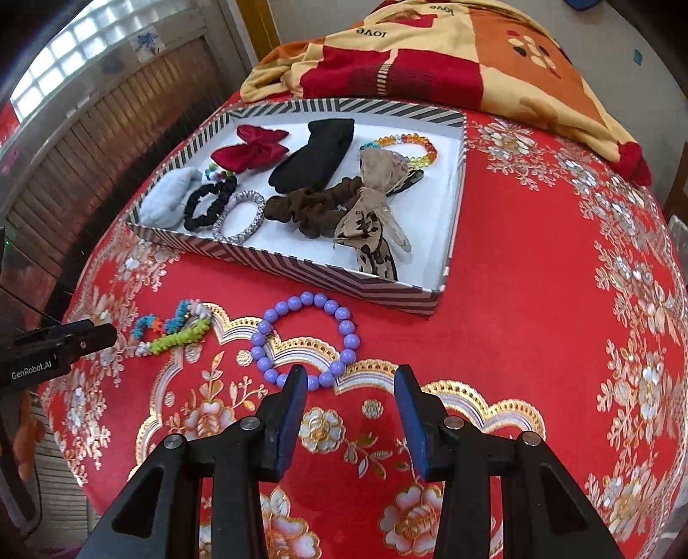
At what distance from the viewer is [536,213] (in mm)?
187

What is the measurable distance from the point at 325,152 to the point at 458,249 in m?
0.14

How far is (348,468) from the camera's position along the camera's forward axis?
13.3 cm

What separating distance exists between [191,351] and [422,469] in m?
0.18

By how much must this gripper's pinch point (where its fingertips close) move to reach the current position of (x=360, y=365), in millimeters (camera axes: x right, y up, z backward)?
(7, 0, -28)

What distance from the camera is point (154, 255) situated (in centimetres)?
23.2

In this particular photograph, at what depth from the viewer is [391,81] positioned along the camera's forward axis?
26.6 centimetres

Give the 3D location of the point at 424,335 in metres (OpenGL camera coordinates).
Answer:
(0.048, -0.019, -0.159)

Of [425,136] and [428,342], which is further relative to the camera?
[425,136]

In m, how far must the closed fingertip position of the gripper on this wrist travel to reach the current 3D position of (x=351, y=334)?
0.04

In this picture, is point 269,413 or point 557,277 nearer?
point 269,413

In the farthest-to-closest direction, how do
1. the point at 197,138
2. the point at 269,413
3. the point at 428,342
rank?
the point at 197,138 → the point at 428,342 → the point at 269,413

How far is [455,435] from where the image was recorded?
0.229 feet

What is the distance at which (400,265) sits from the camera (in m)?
0.18

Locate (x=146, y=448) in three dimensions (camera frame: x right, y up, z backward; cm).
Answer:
(-16.5, -11.9, -14.7)

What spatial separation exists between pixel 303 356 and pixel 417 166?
19.7 cm

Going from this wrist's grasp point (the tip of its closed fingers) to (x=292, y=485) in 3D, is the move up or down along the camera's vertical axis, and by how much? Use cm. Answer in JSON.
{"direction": "down", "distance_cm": 7.3}

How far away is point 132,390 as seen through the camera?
0.17 meters

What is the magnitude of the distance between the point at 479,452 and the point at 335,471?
0.332ft

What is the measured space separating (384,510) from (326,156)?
0.27m

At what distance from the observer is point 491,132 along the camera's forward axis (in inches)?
9.67

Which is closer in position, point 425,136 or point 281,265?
point 281,265

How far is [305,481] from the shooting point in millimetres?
132

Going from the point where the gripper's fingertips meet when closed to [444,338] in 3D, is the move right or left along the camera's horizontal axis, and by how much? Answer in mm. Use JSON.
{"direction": "right", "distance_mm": 60}

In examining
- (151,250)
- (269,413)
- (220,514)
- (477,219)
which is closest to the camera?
(220,514)

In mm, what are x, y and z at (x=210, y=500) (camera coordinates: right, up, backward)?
(-95, -136, -129)

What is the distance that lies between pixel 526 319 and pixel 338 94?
1.274 ft
